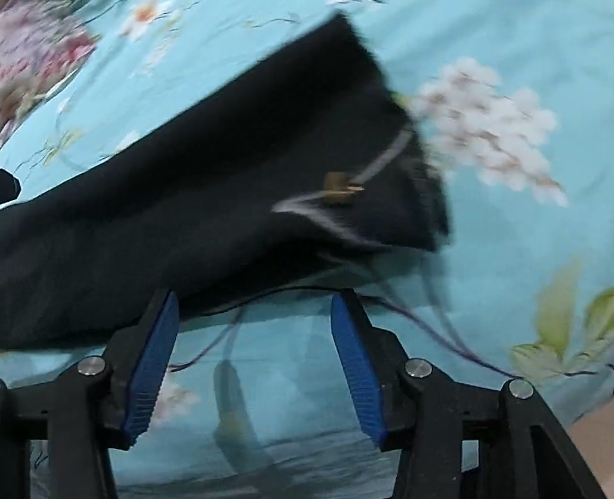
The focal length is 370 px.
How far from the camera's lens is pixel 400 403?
0.074 m

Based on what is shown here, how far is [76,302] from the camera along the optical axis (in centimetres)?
20.0

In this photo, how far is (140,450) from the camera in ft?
0.484

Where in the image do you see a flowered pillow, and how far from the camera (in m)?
(13,71), 0.412 m

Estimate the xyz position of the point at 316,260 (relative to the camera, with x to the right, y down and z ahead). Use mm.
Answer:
(4, 4, 140)

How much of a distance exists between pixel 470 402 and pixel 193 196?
0.155 m

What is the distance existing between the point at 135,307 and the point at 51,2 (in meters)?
0.639

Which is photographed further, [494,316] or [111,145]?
[111,145]

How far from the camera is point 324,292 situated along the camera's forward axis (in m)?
0.142

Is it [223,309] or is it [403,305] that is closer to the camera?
[403,305]

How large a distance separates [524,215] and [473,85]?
0.228ft

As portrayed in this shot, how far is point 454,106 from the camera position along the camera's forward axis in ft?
0.483

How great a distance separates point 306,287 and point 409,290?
0.133 ft

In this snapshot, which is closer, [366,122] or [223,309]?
[366,122]

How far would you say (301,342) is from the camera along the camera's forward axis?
13.7cm

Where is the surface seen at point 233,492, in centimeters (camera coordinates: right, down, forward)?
(-2.5, 10.0, 12.4)

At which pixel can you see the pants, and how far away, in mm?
(198,191), 179 mm

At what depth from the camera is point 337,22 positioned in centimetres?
12.3

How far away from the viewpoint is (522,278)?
0.368ft
